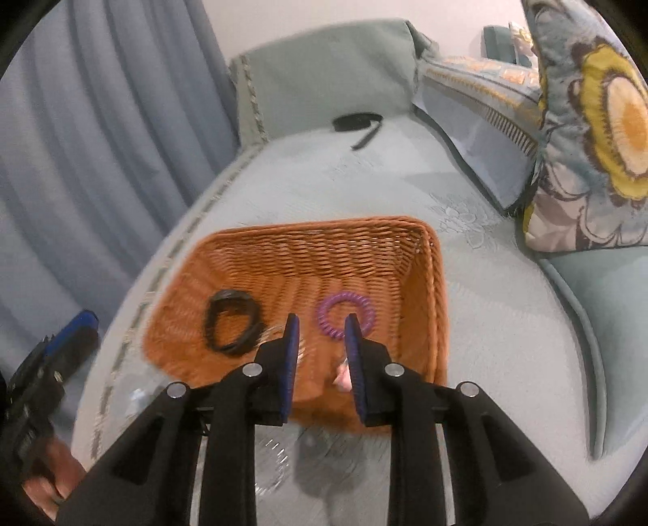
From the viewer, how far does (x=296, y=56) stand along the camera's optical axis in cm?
74.1

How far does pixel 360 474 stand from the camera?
14.2 cm

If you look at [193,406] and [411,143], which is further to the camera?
[411,143]

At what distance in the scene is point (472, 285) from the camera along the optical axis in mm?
244

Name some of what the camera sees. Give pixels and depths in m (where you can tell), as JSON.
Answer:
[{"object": "black watch", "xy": [233, 323], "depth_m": 0.252}, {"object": "orange wicker basket", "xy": [429, 291], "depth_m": 0.174}, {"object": "pale blue sofa seat", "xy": [486, 316], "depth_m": 0.215}, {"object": "purple spiral bracelet", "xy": [344, 313]}]

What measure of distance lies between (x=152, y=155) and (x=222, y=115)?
0.49 m

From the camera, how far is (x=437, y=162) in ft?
1.55

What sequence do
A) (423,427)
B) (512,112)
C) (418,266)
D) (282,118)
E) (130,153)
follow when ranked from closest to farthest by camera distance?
(423,427) → (418,266) → (512,112) → (130,153) → (282,118)

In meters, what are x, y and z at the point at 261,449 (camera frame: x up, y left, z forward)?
(-0.167, 0.056, 0.172)

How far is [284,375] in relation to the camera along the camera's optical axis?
0.251 feet

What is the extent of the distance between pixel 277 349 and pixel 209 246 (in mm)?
264

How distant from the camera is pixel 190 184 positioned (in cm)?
73.5

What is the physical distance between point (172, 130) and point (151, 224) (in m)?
0.32

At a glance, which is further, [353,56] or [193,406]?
[353,56]

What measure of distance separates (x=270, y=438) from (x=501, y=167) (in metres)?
0.48

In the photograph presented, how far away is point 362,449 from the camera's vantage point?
0.518ft

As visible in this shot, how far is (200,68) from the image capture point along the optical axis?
2.368ft

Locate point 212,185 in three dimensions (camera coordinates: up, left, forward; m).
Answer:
(0.248, 0.356, 0.723)
